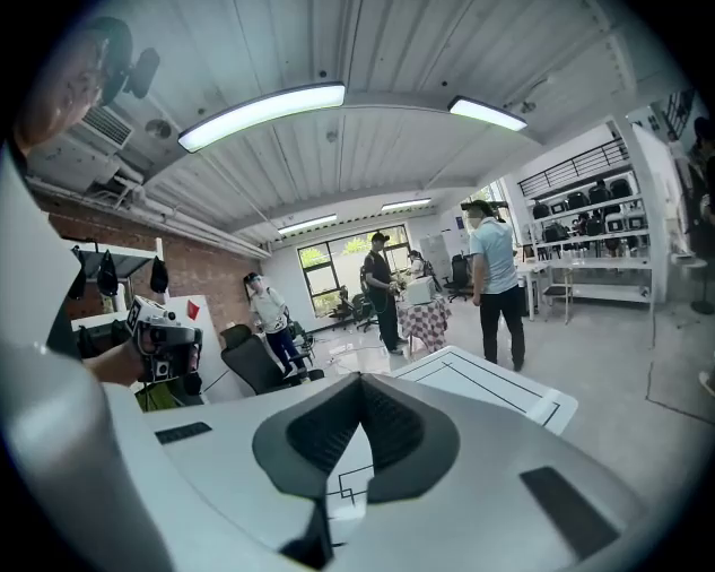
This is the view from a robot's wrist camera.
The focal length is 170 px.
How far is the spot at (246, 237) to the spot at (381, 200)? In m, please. 3.3 m
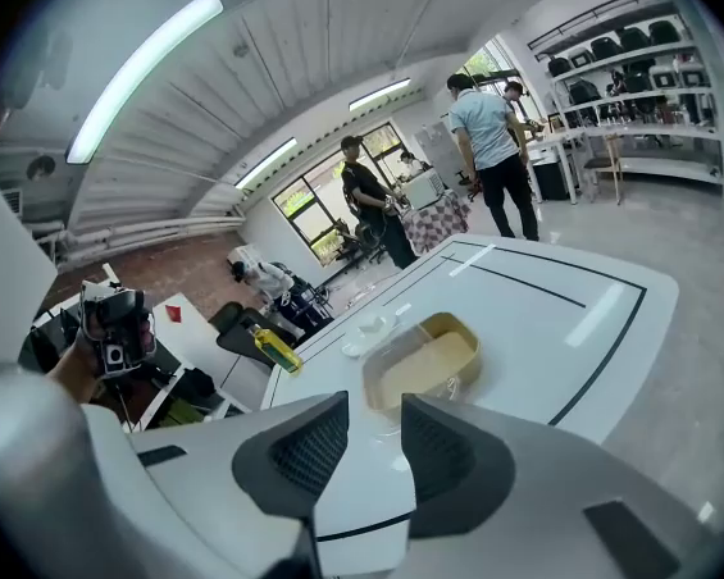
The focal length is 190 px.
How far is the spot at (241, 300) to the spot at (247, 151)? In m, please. 2.3 m
